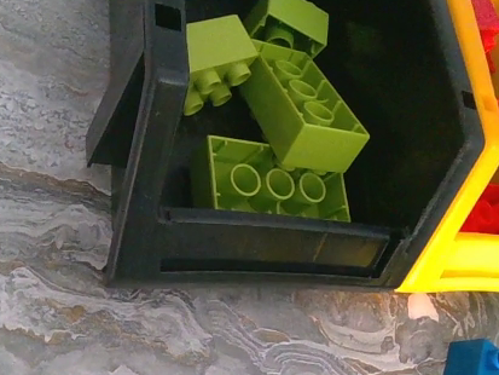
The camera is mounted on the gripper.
> In the picture, would the long lime green lego at (311,128) be moved right or left to get to the small lime green lego at (222,52)?
Left.
> in the photo, does the small lime green lego at (222,52) have to go down or up to get to the long lime green lego at (311,128)?
Down.
